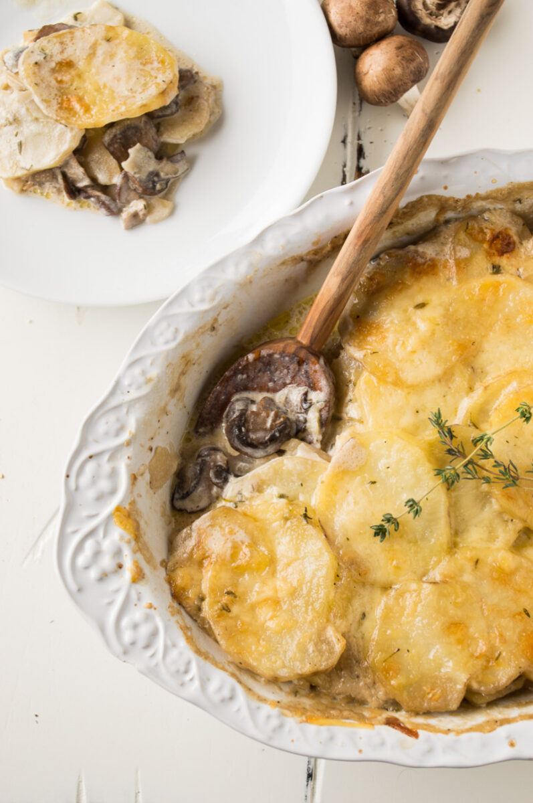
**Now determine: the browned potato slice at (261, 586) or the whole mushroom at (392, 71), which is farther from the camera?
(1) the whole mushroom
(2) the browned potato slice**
1

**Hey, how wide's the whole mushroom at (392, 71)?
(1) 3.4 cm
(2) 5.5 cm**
1

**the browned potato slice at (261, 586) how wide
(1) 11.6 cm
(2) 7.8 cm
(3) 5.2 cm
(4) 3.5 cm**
3

